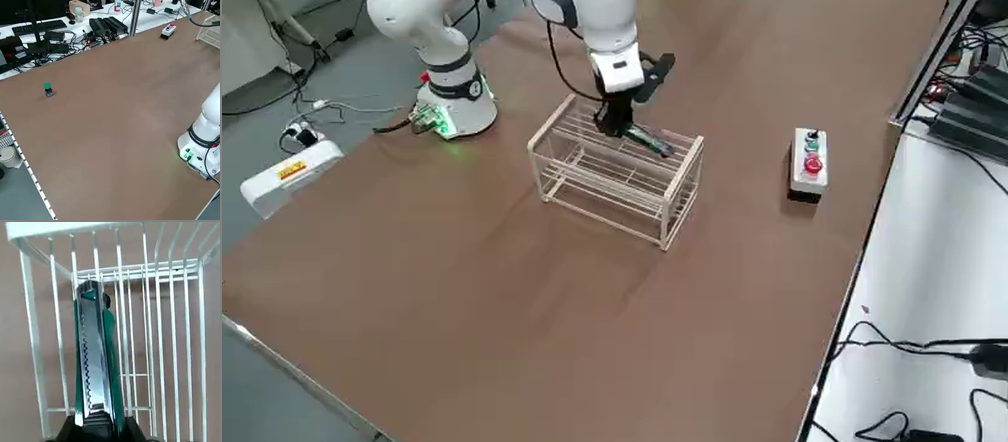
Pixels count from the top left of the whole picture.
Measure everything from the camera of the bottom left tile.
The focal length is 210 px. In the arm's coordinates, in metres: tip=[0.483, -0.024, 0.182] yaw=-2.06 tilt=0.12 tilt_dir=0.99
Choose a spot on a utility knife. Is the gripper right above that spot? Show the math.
Utility knife: at (96, 356)
Spot straight below the gripper: (103, 423)
Error right in the image ≈ -0.004 m
Error up in the image ≈ 0.051 m
Image right, in the arm's axes = (cos(yaw), sin(yaw)) = (cos(-2.06), sin(-2.06)) = (-0.470, -0.883)
Image up, in the arm's axes = (-sin(yaw), cos(yaw)) = (0.883, -0.470)
Move = error right × image right + error up × image up = -0.004 × (-0.470, -0.883) + 0.051 × (0.883, -0.470) = (0.047, -0.020) m
Goal = tip + move = (0.483, -0.024) + (0.047, -0.020) = (0.530, -0.044) m
Distance to move = √(0.047² + (-0.020)²) = 0.051 m
Lined up (within 0.02 m)? 0.051 ≥ 0.02, so no
